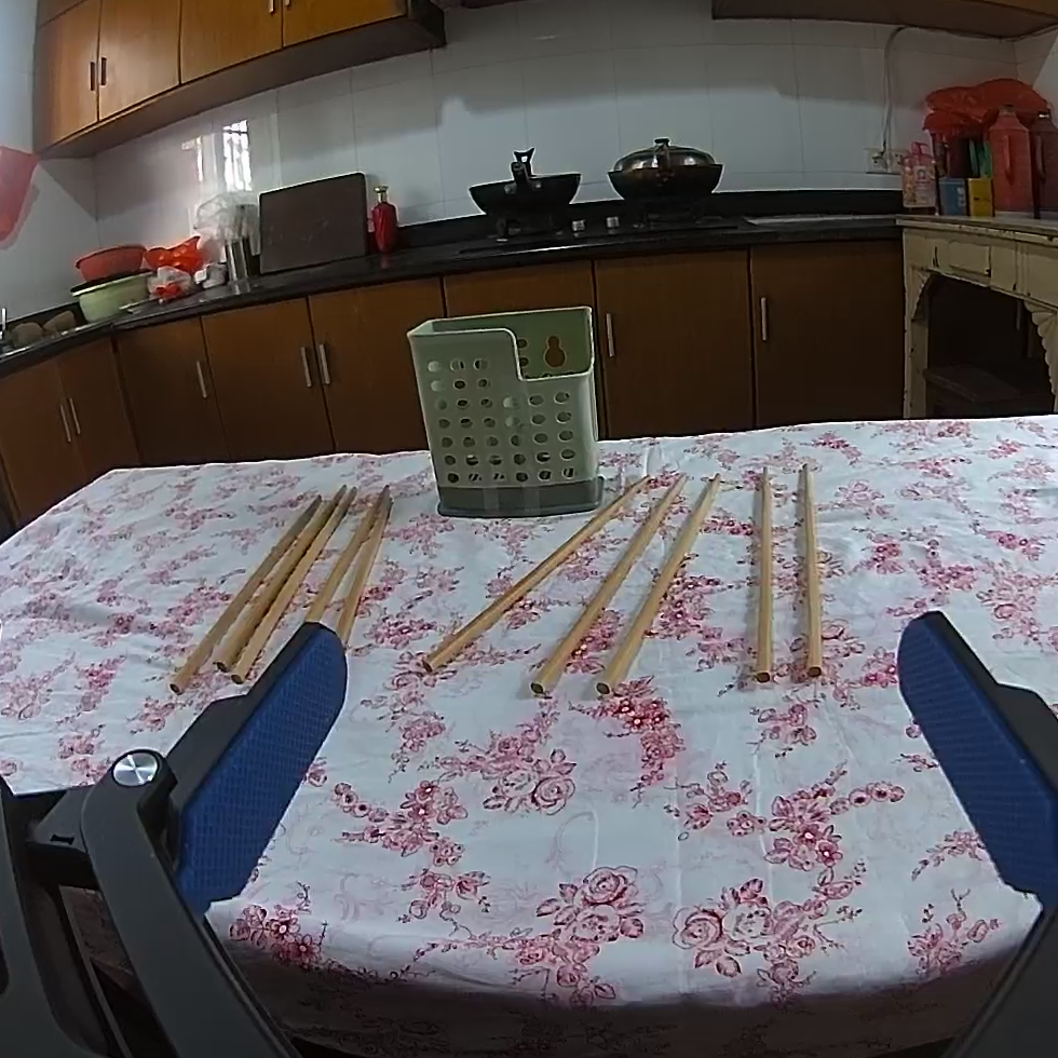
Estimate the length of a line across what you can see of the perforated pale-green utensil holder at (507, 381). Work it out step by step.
Actual size ≈ 12.8 cm
Opposite edges: (424, 421), (595, 408)
Size in pixels = √((595 − 424)² + (421 − 408)²) = 171 px
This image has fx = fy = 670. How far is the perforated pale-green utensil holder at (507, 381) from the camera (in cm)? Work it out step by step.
Depth = focal length × actual size / size in pixels = 670 × 12.8 / 171 = 50.2 cm
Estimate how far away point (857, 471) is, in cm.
52.5
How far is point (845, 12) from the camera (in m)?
1.742
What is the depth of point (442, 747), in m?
0.269
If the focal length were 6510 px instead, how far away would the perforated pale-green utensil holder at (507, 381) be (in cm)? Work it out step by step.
Depth = focal length × actual size / size in pixels = 6510 × 12.8 / 171 = 487.3 cm
